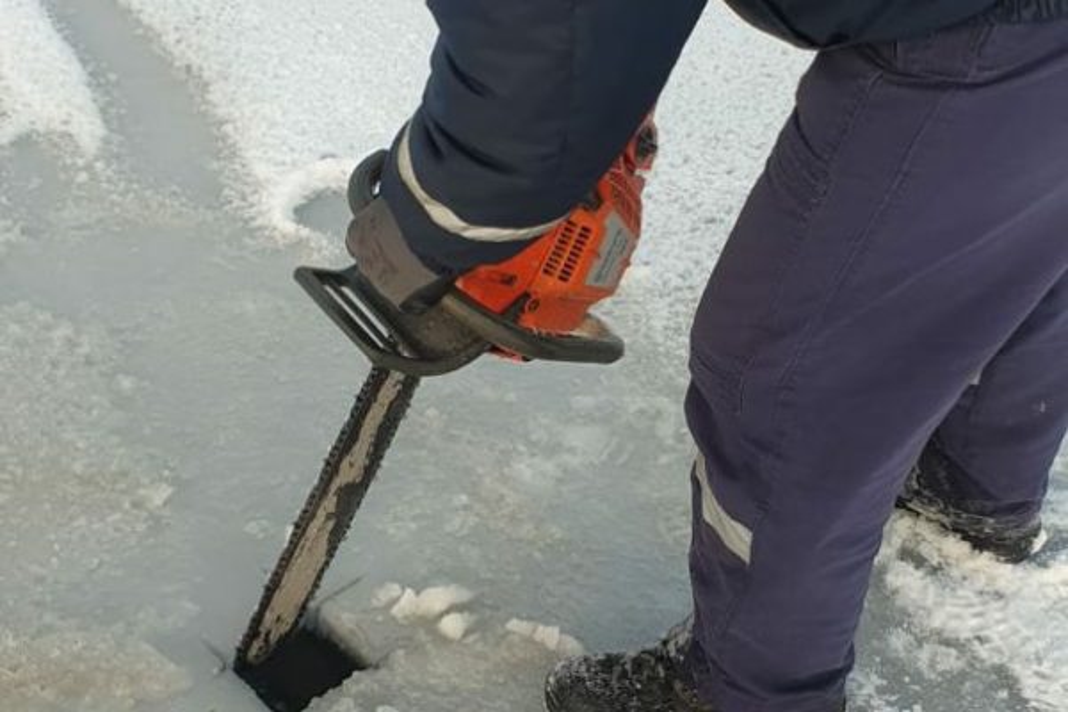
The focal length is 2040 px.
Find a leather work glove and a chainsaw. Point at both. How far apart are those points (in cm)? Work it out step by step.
Leather work glove: at (392, 260), depth ≈ 206.3 cm
Chainsaw: at (449, 344), depth ≈ 215.2 cm
Difference in the image plane ≈ 10.0 cm
Depth difference = 215.2 - 206.3 = 8.9 cm
Total distance = √(difference in the image plane² + depth difference²) = √(10.0² + 8.9²) = 13.4 cm
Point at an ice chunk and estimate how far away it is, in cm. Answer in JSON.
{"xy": [429, 602], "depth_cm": 263.6}
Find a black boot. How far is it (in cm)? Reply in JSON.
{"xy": [962, 520], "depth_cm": 280.2}
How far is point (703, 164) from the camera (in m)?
3.548
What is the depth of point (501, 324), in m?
2.104
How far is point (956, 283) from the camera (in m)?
2.048
